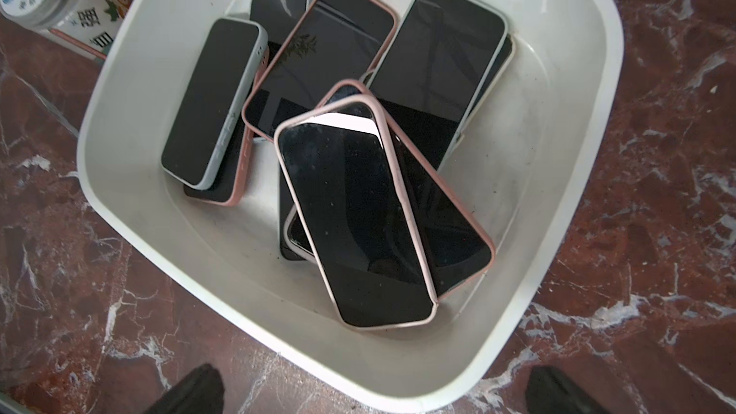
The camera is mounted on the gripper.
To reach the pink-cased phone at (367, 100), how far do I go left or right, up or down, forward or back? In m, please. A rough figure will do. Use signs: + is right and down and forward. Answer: (-0.01, -0.05, 0.13)
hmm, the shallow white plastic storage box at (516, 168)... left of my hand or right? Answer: right
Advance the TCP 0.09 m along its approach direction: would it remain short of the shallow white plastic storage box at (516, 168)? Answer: yes
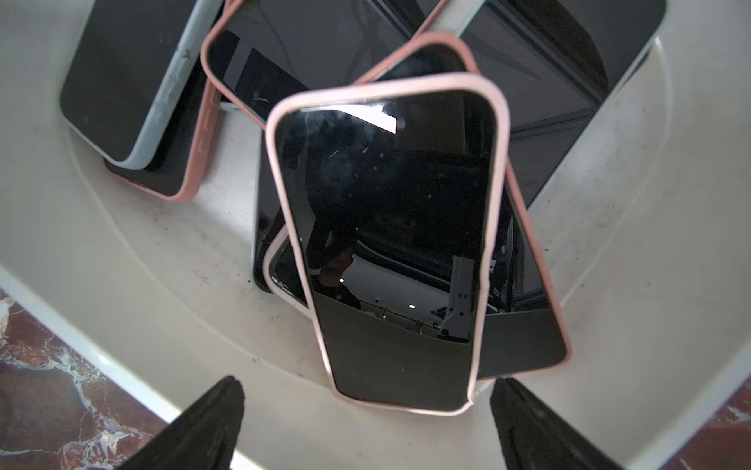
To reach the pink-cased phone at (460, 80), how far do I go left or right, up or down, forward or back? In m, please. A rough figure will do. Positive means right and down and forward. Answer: (0.02, -0.09, 0.02)
